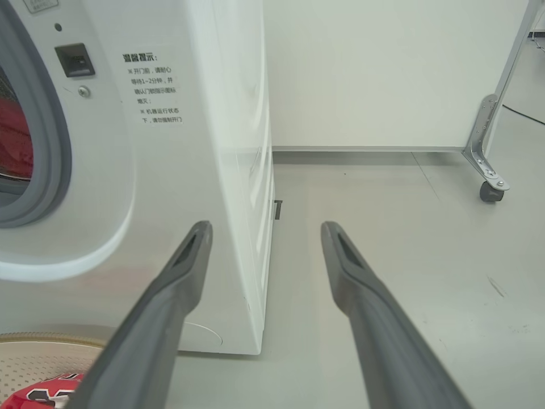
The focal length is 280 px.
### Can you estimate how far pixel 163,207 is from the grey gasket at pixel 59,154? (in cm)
9.9

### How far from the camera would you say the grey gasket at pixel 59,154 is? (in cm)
22.4

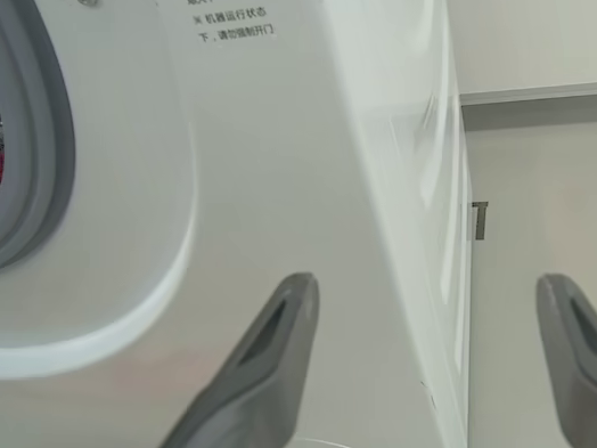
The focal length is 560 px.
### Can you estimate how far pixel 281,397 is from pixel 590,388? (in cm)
4.4

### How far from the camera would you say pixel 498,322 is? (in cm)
59.3

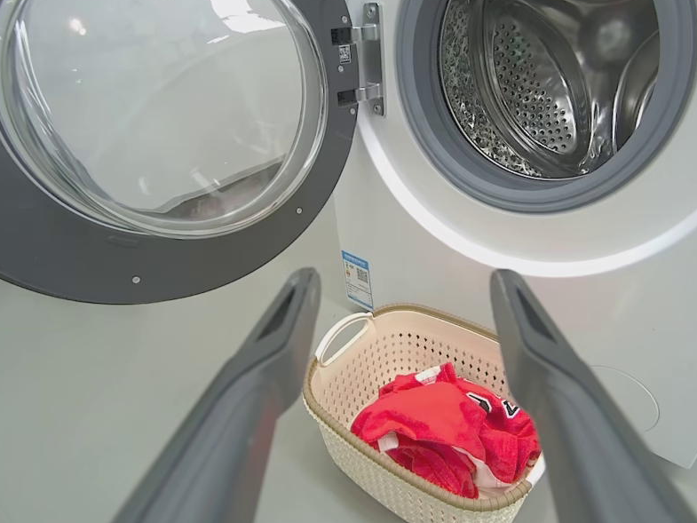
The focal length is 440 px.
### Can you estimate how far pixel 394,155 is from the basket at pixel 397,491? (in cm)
41.0

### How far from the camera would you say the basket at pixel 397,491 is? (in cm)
45.3

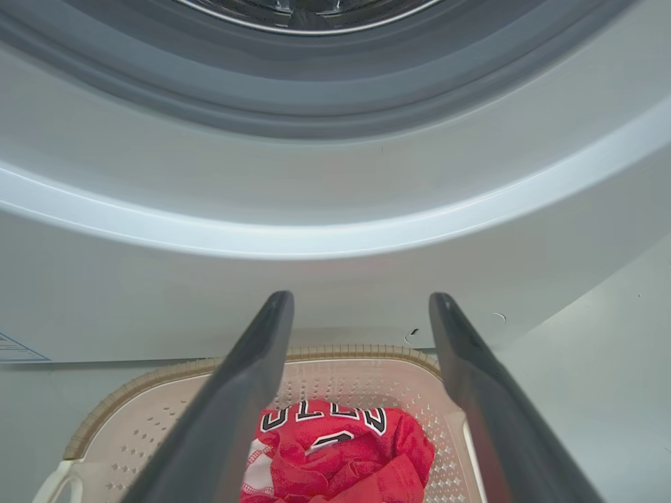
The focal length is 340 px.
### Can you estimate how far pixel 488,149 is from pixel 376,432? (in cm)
23.2

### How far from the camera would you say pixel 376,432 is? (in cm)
27.7

